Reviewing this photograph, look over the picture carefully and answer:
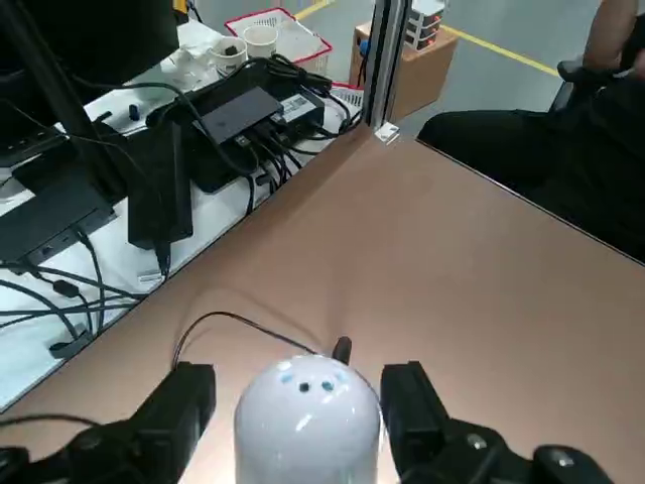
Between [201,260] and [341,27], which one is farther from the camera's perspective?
[341,27]

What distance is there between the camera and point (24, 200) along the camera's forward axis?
0.608 metres

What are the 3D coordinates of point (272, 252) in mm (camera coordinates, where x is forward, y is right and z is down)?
(566, -77, 9)

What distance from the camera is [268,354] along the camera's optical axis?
482 mm

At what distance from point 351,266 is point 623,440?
380 mm

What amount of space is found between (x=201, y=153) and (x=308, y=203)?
0.188 meters

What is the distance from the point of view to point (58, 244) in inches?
21.55

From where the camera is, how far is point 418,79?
175.5 centimetres

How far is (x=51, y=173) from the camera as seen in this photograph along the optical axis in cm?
63.6

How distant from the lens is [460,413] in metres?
0.453

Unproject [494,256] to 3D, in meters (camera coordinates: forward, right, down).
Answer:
(0.582, 0.253, 0.016)

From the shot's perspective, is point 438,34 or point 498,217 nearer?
point 498,217

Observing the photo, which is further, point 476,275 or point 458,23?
point 458,23

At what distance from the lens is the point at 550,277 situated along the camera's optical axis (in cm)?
56.5

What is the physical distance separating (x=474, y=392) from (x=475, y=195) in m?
0.327

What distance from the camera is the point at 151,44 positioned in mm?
650

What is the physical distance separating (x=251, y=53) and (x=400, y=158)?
1.237 ft

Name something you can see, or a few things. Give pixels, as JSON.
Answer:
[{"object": "lamp", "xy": [306, 418]}]
